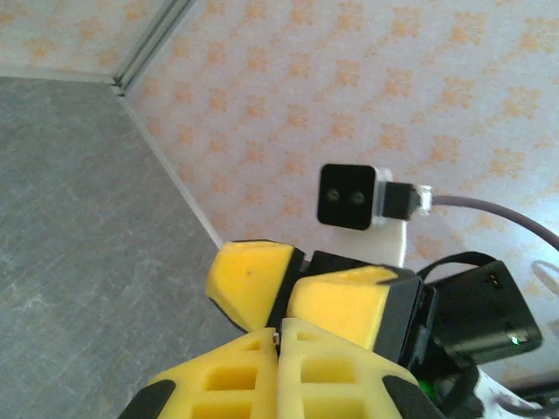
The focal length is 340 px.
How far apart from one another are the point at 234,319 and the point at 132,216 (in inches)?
19.46

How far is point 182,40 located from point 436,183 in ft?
1.99

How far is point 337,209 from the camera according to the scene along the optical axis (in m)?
0.22

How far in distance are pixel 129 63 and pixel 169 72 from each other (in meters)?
0.10

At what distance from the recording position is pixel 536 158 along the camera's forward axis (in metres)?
0.54

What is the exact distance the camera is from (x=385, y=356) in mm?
142

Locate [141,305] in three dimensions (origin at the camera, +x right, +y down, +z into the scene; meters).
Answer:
(-0.213, 0.151, 0.545)

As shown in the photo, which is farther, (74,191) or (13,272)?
(74,191)

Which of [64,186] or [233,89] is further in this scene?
[233,89]

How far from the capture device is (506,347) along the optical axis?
0.726 feet

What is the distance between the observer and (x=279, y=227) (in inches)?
30.38

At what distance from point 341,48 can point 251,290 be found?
563 millimetres

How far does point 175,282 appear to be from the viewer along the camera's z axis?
2.023 ft

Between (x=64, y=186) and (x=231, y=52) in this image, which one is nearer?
(x=64, y=186)

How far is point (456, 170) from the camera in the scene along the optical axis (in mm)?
593

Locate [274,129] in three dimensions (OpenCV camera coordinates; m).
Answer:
(-0.001, -0.168, 0.715)

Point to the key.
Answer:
(277,330)

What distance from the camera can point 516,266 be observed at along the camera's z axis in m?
0.59
